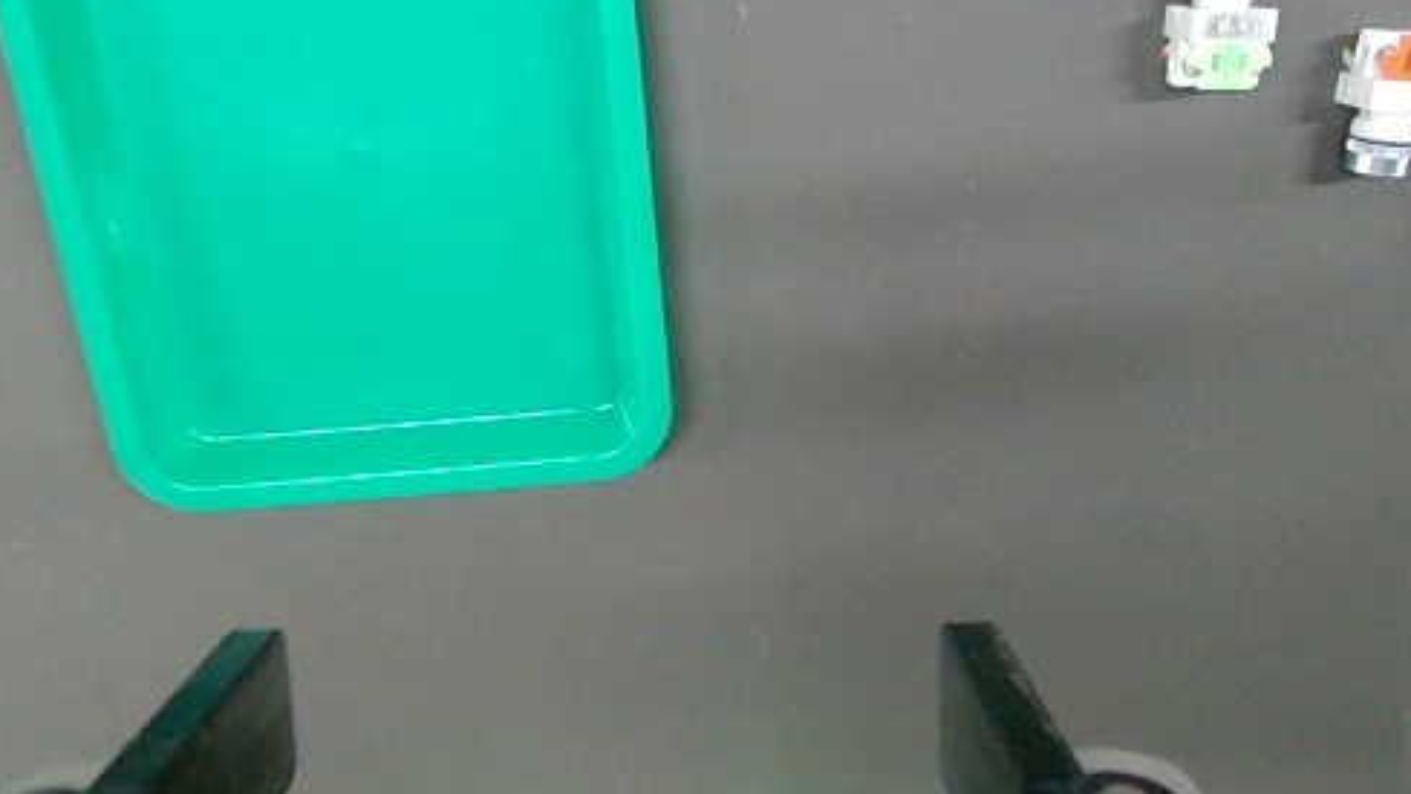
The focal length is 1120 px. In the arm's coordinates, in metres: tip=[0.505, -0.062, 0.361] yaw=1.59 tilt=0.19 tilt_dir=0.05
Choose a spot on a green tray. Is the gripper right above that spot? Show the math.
Green tray: at (321, 108)
Spot straight below the gripper: (660, 190)
Error right in the image ≈ -0.152 m
Error up in the image ≈ 0.041 m
Image right, in the arm's axes = (cos(yaw), sin(yaw)) = (cos(1.59), sin(1.59)) = (-0.019, 1.000)
Image up, in the arm's axes = (-sin(yaw), cos(yaw)) = (-1.000, -0.019)
Move = error right * image right + error up * image up = -0.152 * (-0.019, 1.000) + 0.041 * (-1.000, -0.019) = (-0.038, -0.153) m
Goal = tip + move = (0.505, -0.062) + (-0.038, -0.153) = (0.467, -0.215) m
Length of the move = sqrt((-0.038)^2 + (-0.153)^2) = 0.158 m
Lined up (within 0.02 m)? 0.158 >= 0.02, so no
